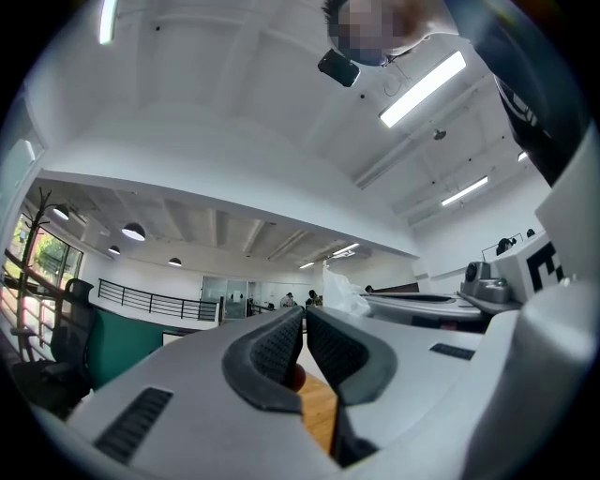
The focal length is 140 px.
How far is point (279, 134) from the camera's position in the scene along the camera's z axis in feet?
6.39

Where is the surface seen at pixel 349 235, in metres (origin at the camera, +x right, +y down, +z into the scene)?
(0.680, -0.049, 1.931)

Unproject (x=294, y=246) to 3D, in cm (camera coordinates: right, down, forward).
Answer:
(-21.6, 24.8, 510.5)

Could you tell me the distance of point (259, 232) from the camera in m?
4.31

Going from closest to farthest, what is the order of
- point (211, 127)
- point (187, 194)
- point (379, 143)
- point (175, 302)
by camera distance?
point (187, 194), point (211, 127), point (379, 143), point (175, 302)

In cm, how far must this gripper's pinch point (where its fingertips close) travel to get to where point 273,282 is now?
579.1

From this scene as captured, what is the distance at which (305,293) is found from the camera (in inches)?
222.77

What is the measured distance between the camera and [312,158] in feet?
6.97

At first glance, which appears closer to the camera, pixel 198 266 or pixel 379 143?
pixel 379 143

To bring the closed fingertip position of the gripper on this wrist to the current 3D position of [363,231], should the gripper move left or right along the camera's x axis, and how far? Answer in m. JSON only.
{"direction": "right", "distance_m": 0.969}

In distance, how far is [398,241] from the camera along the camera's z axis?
8.995 feet

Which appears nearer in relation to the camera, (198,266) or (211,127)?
(211,127)

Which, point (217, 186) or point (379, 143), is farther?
point (379, 143)

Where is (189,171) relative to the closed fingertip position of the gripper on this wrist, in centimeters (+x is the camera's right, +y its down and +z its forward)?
(-108.2, -71.5, 97.7)

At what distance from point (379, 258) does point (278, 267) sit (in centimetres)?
387.6

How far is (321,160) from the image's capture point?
2.22m

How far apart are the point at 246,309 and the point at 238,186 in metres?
5.47

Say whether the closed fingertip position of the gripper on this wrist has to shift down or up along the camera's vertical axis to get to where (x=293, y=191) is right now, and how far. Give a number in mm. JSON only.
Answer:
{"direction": "up", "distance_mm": 628}

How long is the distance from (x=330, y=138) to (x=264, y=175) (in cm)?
134.5

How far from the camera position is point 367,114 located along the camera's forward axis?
1.56 meters

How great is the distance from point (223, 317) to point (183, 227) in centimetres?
368.0

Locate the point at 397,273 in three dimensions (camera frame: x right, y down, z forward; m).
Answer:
(3.066, 1.077, 3.904)

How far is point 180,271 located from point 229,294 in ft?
6.92

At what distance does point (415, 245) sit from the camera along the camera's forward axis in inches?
131.92

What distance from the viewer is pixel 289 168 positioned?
5.811 ft

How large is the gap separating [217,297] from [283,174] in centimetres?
542.4

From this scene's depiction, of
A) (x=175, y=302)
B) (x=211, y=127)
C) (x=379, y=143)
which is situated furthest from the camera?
(x=175, y=302)
